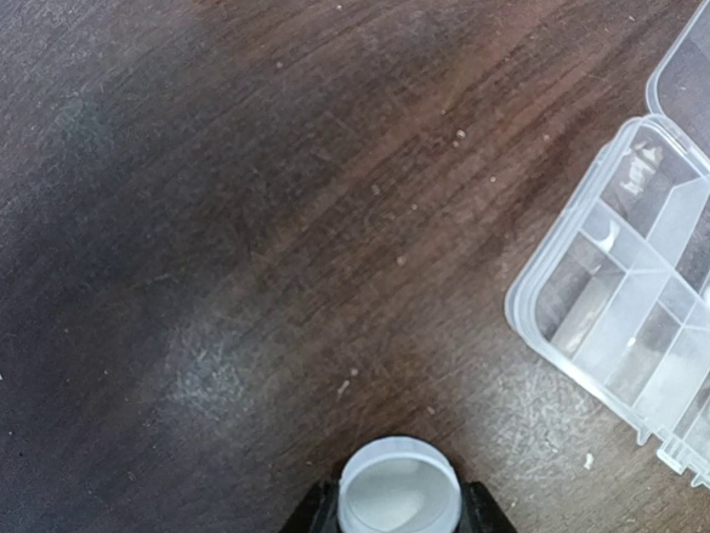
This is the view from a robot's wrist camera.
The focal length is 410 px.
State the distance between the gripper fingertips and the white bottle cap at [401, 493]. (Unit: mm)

5 millimetres

